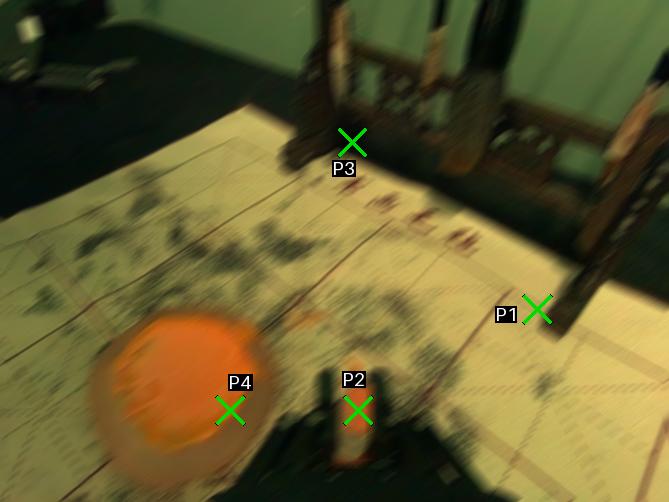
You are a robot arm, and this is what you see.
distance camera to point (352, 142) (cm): 40.8
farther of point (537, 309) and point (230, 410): point (537, 309)
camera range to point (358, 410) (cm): 14.5
